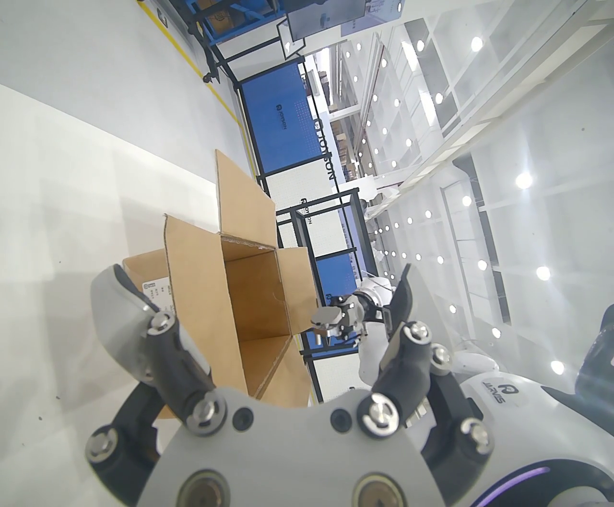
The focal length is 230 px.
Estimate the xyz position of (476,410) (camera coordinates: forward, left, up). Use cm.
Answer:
(42.6, -36.2, -30.2)

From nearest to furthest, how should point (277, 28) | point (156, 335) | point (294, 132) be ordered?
point (156, 335) → point (277, 28) → point (294, 132)

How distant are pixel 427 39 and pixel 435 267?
4563 millimetres

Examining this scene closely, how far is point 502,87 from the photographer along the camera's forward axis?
2.952 m

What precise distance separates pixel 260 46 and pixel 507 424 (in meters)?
3.744

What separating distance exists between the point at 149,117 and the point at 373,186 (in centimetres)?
496.3

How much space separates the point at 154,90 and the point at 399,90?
5015 mm

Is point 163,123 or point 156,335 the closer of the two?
point 156,335

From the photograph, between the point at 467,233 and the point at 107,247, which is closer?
the point at 107,247

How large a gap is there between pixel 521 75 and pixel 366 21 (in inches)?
85.98

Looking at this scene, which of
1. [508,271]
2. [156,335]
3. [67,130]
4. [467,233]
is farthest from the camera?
[467,233]

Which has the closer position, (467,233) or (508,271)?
(508,271)

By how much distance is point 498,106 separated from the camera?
3.180 m

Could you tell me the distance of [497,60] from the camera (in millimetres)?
2936

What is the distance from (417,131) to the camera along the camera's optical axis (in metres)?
4.589

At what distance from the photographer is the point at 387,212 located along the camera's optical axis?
6.288 metres

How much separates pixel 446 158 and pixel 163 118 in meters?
5.117

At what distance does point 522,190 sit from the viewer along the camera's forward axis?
3498mm

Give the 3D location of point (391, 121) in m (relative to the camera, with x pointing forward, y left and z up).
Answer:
(5.187, -2.271, 3.148)

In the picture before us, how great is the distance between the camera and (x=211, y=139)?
2154mm

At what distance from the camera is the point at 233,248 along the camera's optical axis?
1.443 feet

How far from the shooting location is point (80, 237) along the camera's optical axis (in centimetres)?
27.4

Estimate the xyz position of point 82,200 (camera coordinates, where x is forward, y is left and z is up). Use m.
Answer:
(0.286, 0.276, 0.075)
